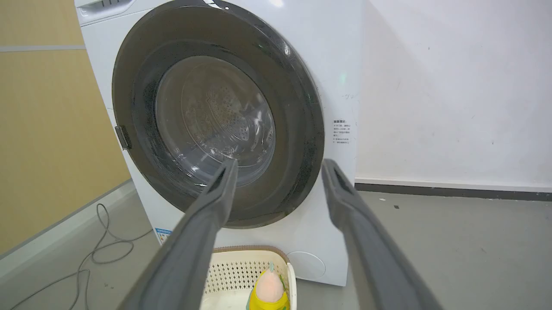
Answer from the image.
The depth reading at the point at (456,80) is 71 cm.
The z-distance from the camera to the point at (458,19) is 64 cm.
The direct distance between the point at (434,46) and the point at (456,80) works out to 14 cm.
